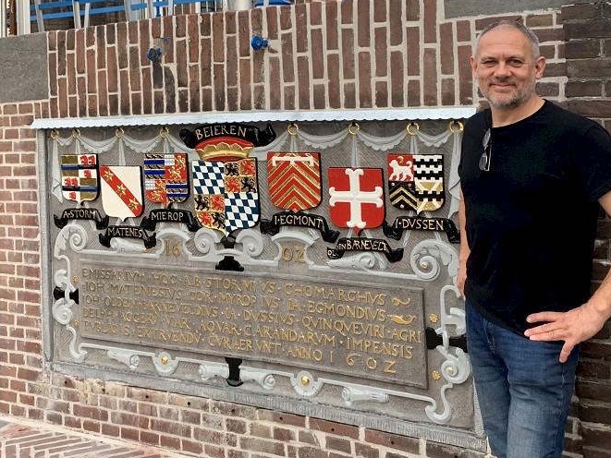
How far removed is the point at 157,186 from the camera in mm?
5518

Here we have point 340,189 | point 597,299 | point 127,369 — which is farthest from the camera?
point 127,369

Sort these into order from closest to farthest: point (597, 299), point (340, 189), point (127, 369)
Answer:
1. point (597, 299)
2. point (340, 189)
3. point (127, 369)

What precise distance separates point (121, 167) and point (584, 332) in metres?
3.26

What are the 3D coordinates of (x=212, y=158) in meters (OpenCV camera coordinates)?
(-0.51, -0.38, 5.26)

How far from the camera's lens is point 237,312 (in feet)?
17.3

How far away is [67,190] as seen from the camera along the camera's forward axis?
595 centimetres

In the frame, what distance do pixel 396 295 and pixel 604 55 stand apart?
1479 mm

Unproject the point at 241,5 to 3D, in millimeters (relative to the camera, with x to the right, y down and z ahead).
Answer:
(-365, -1282, 5562)

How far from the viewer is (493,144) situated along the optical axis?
11.1 ft

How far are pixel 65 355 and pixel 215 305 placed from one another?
1.30m

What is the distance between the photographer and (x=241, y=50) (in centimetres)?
510

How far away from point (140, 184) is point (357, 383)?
175 centimetres

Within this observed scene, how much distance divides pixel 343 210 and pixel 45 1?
295 inches

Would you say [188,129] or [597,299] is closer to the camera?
[597,299]

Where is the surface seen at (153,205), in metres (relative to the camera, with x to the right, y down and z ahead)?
(-0.87, -0.14, 5.57)

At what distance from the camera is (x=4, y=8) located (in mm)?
6617

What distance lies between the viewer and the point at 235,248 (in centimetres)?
527

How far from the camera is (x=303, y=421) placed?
5032 mm

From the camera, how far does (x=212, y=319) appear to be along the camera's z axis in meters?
5.38

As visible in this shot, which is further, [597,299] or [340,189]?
[340,189]

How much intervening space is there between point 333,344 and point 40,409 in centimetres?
229
